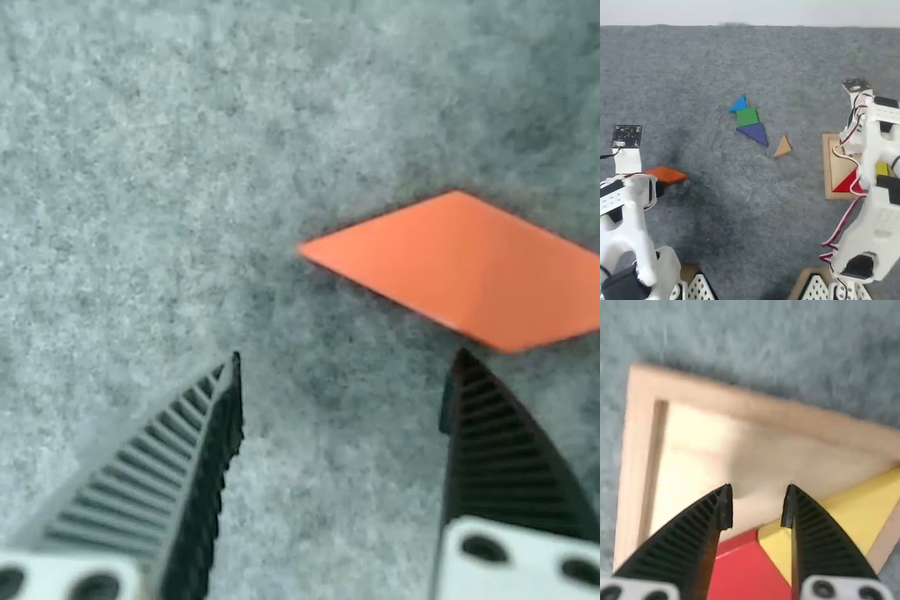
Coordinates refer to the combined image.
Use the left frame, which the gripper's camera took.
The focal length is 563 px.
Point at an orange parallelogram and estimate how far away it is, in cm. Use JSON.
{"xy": [489, 270], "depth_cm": 11.4}
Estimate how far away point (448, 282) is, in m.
0.12
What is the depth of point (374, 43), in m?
0.12
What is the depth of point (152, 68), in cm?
12.3
